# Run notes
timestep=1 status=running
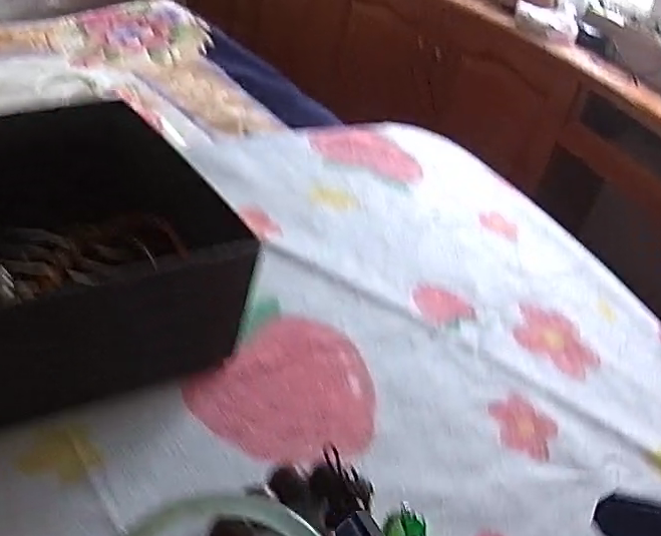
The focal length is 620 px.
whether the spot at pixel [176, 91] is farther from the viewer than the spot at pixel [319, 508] Yes.
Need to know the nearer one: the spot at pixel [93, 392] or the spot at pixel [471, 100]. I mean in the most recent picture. The spot at pixel [93, 392].
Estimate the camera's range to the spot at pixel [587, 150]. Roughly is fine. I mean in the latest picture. 1.26m.
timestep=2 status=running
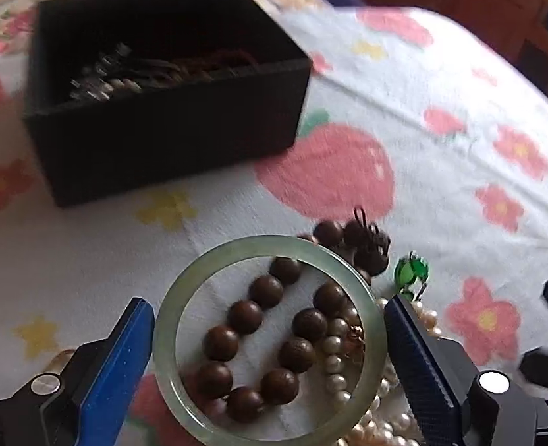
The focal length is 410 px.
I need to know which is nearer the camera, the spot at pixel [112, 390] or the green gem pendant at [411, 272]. The spot at pixel [112, 390].
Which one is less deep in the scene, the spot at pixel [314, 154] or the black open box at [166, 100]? The black open box at [166, 100].
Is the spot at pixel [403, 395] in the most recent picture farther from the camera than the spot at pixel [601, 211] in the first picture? No.
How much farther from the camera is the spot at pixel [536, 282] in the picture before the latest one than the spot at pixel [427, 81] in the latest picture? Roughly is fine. 0.06m.
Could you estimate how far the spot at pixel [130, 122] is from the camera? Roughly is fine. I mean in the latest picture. 0.15m.
